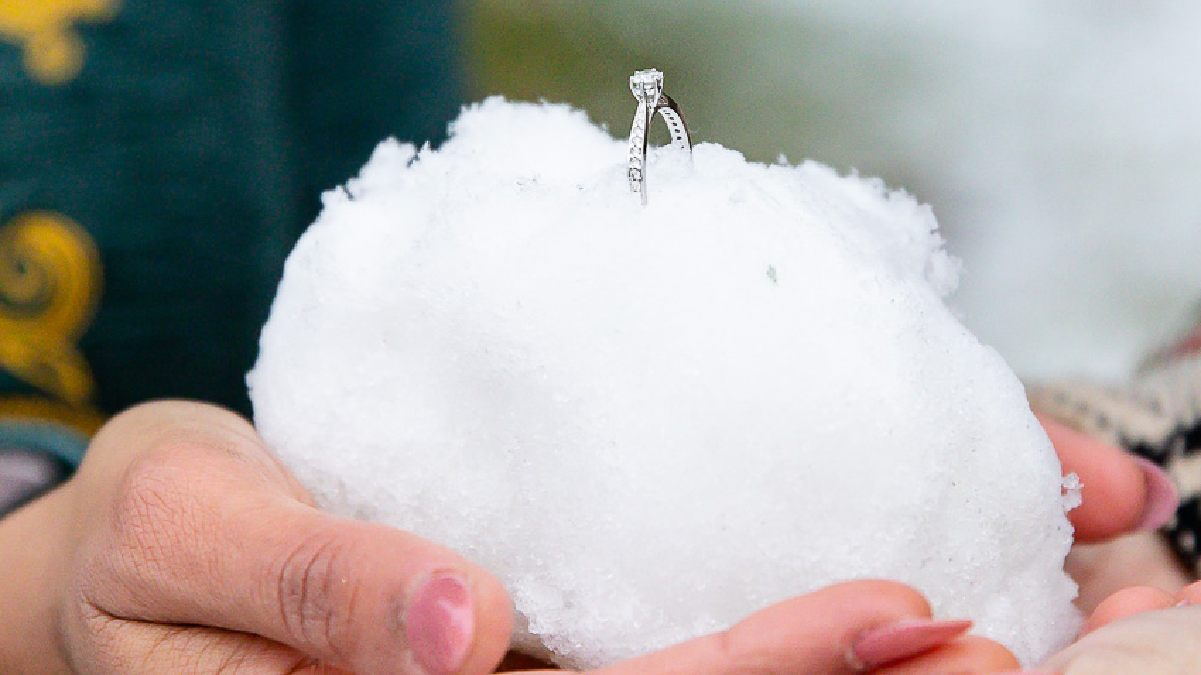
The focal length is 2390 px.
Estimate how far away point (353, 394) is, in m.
0.35
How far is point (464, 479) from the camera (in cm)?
34.6
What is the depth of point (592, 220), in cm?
34.1
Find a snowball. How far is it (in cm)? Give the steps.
Position in the image: (660, 389)
Edges: (283, 285), (1060, 493)
Span in pixels = √((1060 - 283)² + (493 - 285)²) = 804 px
Physical span ≈ 11.5 cm
Depth = focal length · physical span / span in pixels = 2390 · 11.5 / 804 = 34.2 cm
